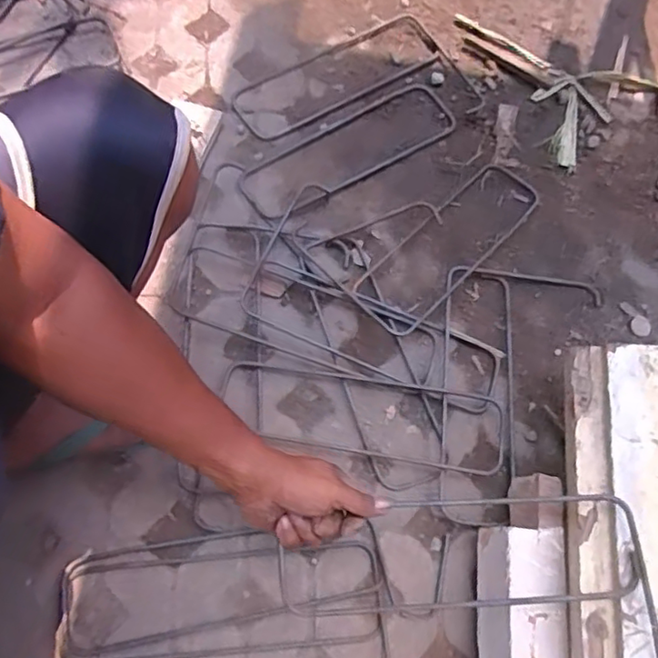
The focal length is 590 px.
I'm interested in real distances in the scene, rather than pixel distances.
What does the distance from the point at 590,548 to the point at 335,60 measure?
2.589 ft

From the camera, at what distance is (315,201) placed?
2.768 feet

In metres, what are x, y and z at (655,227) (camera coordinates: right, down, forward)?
(0.489, -0.149, 0.877)

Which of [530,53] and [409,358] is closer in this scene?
[409,358]

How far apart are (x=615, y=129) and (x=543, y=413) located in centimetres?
49.3

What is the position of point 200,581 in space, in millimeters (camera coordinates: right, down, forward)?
(-145, 287, 656)

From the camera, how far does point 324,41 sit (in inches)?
38.28

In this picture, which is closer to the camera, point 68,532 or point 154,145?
point 154,145

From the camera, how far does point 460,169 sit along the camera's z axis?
0.90 meters

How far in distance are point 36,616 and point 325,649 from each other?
0.31 meters

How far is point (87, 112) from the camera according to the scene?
43.6 centimetres

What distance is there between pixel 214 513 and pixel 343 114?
0.61 metres

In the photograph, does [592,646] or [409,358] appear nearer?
[592,646]

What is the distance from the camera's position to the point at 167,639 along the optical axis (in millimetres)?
615

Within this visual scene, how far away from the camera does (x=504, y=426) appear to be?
73.2cm

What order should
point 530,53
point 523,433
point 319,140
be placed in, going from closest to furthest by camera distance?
point 523,433, point 319,140, point 530,53

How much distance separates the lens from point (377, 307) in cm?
78.4

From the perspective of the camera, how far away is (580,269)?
0.84 meters

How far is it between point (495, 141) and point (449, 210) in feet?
0.47

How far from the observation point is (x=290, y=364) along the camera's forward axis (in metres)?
0.75

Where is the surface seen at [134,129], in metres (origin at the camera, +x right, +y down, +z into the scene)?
(-0.138, -0.140, 0.439)

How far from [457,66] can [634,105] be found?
0.29 metres

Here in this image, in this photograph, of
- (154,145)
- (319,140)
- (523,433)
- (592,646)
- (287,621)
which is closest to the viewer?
(154,145)
